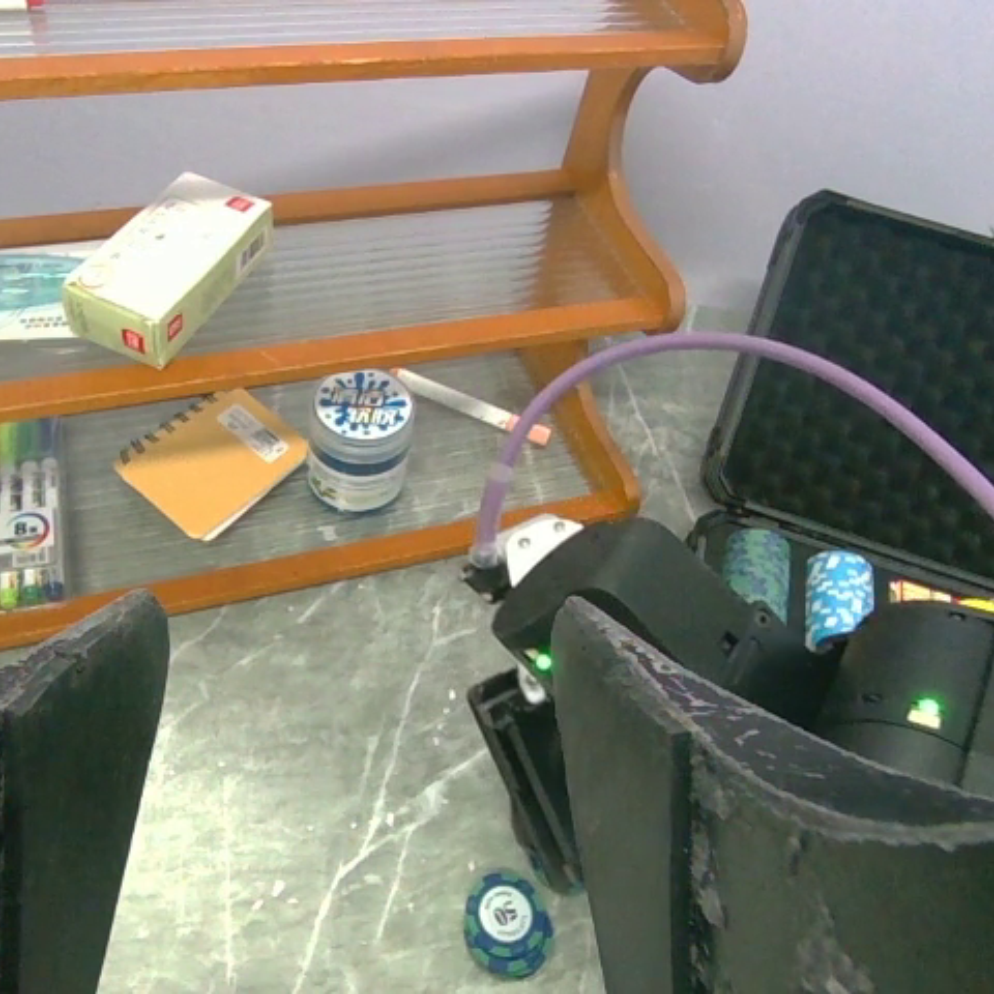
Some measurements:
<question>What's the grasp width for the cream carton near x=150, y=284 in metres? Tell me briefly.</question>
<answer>A gripper closing on the cream carton near x=150, y=284 needs an opening of about 0.062 meters.</answer>
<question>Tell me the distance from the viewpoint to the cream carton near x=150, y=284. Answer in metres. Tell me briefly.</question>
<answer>The depth of the cream carton near x=150, y=284 is 0.429 meters.</answer>
